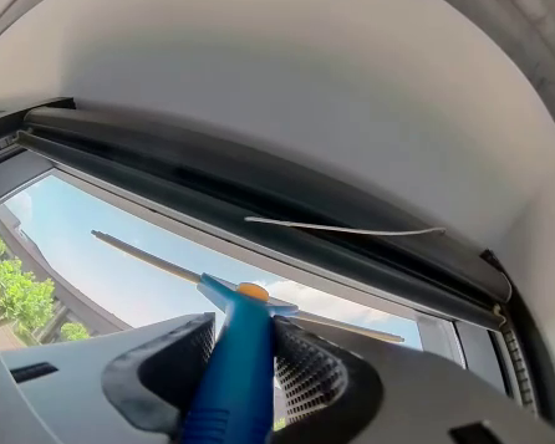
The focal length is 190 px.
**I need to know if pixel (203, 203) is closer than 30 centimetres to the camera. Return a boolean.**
true

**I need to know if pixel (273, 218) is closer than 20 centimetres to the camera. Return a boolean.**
true

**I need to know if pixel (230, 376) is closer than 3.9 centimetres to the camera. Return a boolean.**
false

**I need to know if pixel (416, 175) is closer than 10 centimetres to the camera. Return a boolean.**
false

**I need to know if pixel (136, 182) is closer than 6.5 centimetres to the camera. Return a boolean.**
false

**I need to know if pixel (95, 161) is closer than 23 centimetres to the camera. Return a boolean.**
true

